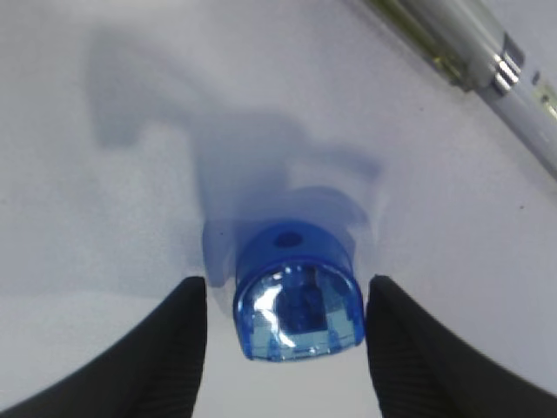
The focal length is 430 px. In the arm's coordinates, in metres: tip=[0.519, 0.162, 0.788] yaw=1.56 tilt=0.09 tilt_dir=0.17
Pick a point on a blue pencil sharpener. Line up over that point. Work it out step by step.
Blue pencil sharpener: at (298, 306)
Where the gripper would land: (287, 308)
Error right in the picture: about 0.002 m
Error up in the picture: about 0.004 m
Picture right, in the arm's axes = (cos(yaw), sin(yaw)) = (cos(1.56), sin(1.56)) = (0.011, 1.000)
Picture up, in the arm's axes = (-sin(yaw), cos(yaw)) = (-1.000, 0.011)
Move = error right * picture right + error up * picture up = 0.002 * (0.011, 1.000) + 0.004 * (-1.000, 0.011) = (-0.004, 0.002) m
Goal = tip + move = (0.519, 0.162) + (-0.004, 0.002) = (0.515, 0.164) m
Length of the move = sqrt((-0.004)^2 + 0.002^2) = 0.004 m
Lined up to begin with (within 0.02 m)? 0.004 < 0.02, so yes
